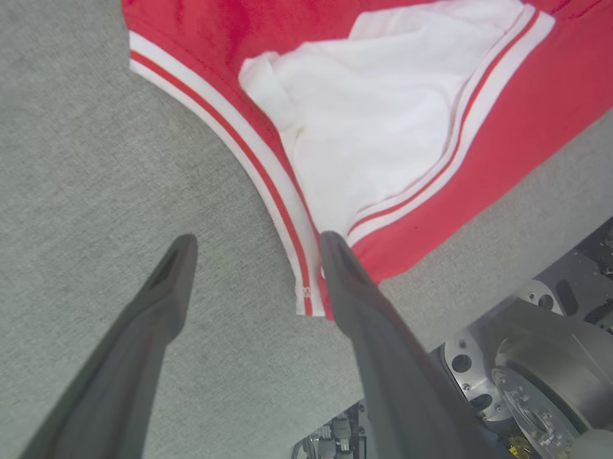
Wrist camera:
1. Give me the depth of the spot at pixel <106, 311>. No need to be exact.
Looks like 6 inches.
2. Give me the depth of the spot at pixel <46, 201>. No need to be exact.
Looks like 5 inches.
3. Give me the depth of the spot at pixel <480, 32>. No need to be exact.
Looks like 6 inches.
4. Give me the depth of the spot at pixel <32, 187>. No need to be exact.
Looks like 5 inches.
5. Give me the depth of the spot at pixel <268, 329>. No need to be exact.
Looks like 7 inches.
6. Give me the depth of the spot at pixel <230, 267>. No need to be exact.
Looks like 6 inches.
